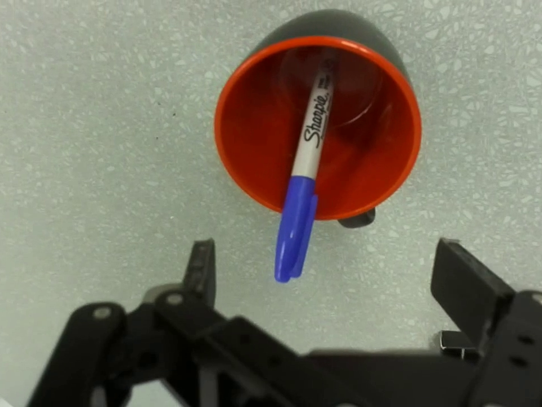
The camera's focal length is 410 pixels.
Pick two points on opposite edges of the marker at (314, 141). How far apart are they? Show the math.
True span ≈ 12.3 cm
Opposite edges: (283, 282), (334, 55)
Apparent span = √((334 - 283)² + (282 - 55)²) = 233 px
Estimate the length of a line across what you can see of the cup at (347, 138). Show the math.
True span ≈ 8.6 cm
Opposite edges: (246, 58), (402, 182)
Apparent span = √((402 - 246)² + (182 - 58)²) = 199 px
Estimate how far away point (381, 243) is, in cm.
31.3
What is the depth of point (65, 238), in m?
0.41
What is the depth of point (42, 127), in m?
0.33
